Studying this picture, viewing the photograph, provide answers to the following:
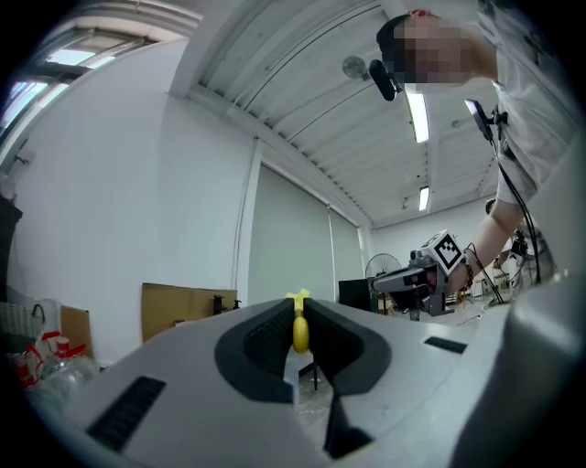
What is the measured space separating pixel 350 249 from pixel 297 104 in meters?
3.145

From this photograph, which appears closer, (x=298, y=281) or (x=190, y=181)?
(x=190, y=181)

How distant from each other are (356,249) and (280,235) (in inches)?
108.50

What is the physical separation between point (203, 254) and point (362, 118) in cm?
235.7

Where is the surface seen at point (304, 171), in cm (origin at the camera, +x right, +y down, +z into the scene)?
(14.5, -99.9, 214.1)

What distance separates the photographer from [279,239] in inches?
67.59

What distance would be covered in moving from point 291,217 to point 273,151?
0.963m

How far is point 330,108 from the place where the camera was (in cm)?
134.6

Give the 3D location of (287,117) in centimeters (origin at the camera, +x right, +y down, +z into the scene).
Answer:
(-11.0, -148.9, 147.9)

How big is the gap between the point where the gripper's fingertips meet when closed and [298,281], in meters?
1.767

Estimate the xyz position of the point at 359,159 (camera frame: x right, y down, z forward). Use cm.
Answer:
(113.0, -129.7, 215.7)

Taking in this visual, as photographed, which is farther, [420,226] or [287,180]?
[420,226]

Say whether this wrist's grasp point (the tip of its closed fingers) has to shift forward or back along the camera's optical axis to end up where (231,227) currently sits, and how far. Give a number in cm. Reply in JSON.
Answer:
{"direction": "forward", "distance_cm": 96.7}

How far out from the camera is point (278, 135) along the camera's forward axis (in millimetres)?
1706

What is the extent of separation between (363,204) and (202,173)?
12.306ft

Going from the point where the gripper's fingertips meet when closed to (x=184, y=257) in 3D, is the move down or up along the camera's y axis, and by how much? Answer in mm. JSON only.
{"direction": "down", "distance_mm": 111}

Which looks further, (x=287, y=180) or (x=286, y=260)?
(x=287, y=180)

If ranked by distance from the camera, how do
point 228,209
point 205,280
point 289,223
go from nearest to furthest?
point 205,280, point 228,209, point 289,223

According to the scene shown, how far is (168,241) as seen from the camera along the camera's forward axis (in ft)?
2.304

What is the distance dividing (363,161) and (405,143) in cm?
78.1

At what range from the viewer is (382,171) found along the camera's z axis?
93.36 inches

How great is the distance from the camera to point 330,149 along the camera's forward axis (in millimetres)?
2005

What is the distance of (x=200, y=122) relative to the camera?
0.994 m

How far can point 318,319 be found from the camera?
85 mm

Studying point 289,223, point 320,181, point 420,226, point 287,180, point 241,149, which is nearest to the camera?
point 241,149

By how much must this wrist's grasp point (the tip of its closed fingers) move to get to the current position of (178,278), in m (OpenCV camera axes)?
(-0.747, 0.237, 0.582)

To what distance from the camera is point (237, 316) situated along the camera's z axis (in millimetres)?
72
